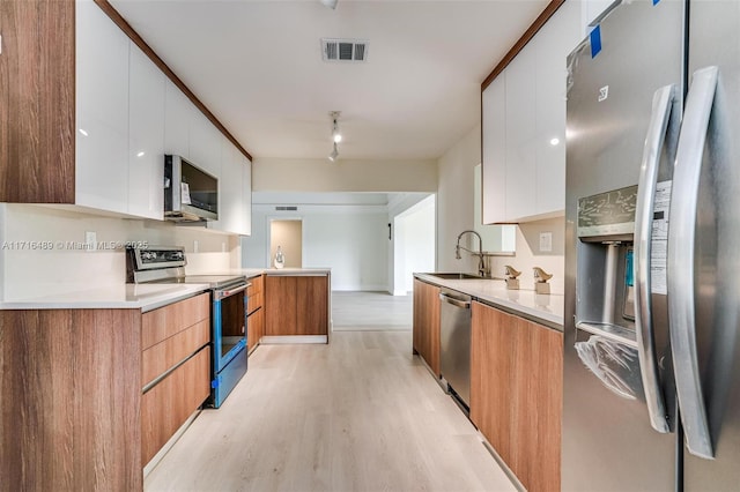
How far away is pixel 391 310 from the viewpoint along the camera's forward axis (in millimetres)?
6910

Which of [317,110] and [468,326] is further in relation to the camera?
[317,110]

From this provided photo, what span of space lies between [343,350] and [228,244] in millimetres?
2088

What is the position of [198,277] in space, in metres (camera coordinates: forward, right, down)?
(3.12, -1.44, 0.27)

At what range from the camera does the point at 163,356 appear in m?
1.90

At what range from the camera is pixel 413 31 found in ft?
6.93

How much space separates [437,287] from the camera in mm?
3037

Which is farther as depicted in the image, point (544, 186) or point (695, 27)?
point (544, 186)

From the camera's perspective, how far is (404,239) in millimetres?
9359

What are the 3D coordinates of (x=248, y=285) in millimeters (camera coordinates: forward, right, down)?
(3350, -1102, 360)

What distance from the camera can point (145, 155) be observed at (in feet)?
7.47

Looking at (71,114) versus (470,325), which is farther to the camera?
(470,325)

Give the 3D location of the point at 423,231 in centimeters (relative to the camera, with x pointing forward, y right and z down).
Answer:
(1002, 145, -39)

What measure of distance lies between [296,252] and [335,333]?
22.3 feet

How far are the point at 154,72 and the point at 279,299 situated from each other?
270 cm

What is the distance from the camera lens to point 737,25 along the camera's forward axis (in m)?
0.65

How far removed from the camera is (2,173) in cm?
160

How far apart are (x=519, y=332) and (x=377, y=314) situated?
486 cm

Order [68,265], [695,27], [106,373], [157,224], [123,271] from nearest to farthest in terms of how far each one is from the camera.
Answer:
[695,27], [106,373], [68,265], [123,271], [157,224]

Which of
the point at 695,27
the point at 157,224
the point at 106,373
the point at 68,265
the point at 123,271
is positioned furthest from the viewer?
the point at 157,224

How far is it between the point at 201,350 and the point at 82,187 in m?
1.24

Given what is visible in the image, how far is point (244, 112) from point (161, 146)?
108 cm

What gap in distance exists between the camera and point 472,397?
223 centimetres
